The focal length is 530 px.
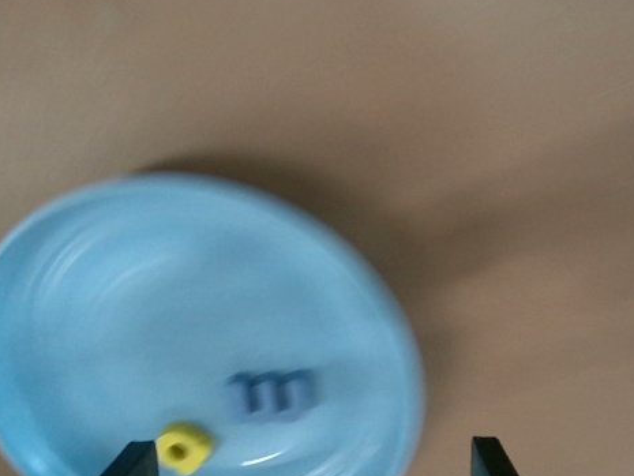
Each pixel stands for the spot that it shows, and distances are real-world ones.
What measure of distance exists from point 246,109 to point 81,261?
0.096 metres

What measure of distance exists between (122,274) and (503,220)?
16.1 cm

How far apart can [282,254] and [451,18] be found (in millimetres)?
109

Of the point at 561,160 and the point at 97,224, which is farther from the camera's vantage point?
the point at 97,224

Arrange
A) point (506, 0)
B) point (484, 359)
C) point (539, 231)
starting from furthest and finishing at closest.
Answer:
point (484, 359) → point (539, 231) → point (506, 0)

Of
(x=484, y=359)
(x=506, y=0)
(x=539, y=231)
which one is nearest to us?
(x=506, y=0)

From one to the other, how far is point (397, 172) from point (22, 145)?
5.97 inches

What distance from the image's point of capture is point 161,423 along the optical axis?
10.10 inches

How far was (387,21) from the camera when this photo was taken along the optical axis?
188 millimetres

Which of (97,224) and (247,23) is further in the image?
(97,224)

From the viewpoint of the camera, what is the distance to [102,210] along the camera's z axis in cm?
21.5

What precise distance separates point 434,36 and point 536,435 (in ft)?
0.606

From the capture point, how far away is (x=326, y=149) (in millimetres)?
206

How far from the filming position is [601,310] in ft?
0.708

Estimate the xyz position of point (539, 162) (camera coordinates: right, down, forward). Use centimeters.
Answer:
(8.6, -2.9, 19.8)

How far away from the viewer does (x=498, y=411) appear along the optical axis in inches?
9.39

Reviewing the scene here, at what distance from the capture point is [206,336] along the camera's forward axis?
237 mm

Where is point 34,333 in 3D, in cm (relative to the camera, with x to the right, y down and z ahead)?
(-12.4, 4.2, 24.0)

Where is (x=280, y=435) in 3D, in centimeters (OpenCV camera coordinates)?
(-1.7, 9.4, 25.2)

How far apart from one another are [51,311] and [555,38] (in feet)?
0.761

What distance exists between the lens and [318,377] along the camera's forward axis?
237mm

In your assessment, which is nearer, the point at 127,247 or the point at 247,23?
the point at 247,23

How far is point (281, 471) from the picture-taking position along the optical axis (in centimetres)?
25.7
